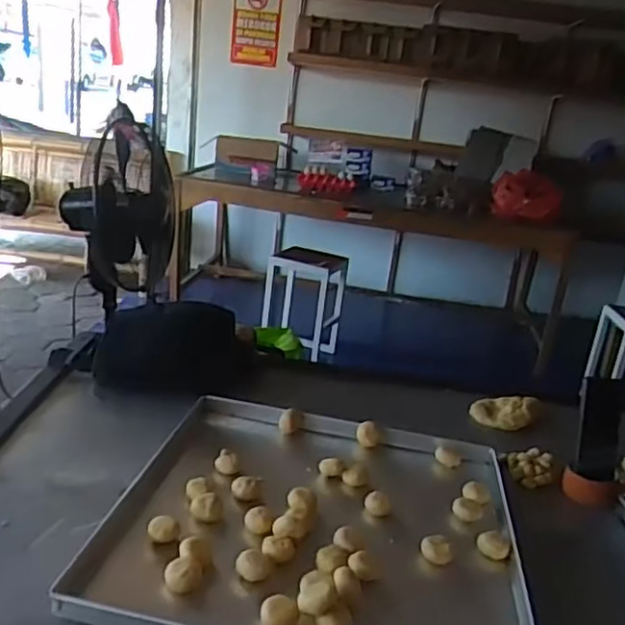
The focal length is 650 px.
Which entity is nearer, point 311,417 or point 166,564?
point 166,564

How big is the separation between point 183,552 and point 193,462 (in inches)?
9.85

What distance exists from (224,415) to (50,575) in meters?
0.44

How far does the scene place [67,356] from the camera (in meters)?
1.21

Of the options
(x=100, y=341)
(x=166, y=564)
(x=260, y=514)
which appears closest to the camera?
(x=166, y=564)

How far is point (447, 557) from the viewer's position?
32.10 inches

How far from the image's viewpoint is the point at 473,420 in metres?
1.24

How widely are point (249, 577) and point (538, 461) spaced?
22.06 inches

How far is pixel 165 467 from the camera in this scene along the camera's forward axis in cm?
98.6

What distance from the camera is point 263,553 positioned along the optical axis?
780mm

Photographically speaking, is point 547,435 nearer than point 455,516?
No

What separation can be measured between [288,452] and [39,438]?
38.7 cm

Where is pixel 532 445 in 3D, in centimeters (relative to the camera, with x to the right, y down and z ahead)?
(39.7, 24.1, 116.7)

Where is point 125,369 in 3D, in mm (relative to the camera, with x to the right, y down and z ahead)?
(-342, 105, 1181)

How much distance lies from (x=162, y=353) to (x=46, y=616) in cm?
57.8

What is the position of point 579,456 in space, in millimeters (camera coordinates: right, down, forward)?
(426, 230, 1032)

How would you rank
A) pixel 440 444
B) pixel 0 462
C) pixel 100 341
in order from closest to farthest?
pixel 0 462, pixel 440 444, pixel 100 341

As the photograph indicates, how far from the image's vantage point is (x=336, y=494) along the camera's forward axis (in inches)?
37.77

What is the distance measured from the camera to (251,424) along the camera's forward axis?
1115 millimetres

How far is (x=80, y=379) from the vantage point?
3.873ft

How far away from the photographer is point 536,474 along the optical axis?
1038 mm

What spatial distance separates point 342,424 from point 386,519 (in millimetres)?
223

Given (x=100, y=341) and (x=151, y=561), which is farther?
(x=100, y=341)
